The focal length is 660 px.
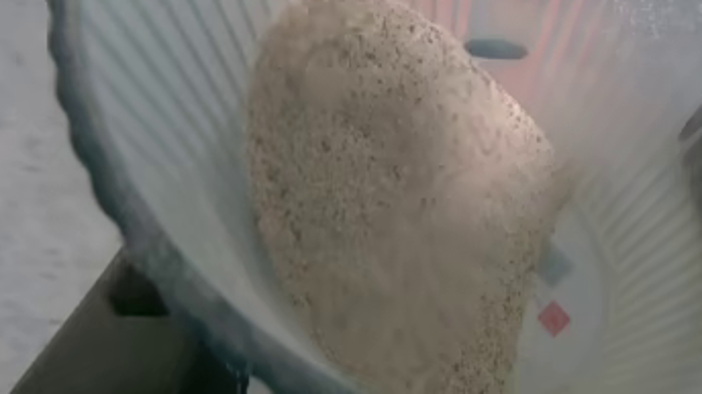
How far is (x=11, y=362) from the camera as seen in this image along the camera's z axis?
9.96 inches

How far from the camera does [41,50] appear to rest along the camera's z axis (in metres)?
0.294

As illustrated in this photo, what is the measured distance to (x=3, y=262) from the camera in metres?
0.263

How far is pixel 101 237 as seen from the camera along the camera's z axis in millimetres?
274

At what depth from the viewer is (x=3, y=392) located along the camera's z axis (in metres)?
0.250

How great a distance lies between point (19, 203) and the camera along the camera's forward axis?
0.271 metres

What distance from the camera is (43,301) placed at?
10.30 inches

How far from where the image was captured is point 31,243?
267 mm

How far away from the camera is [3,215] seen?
0.268 metres
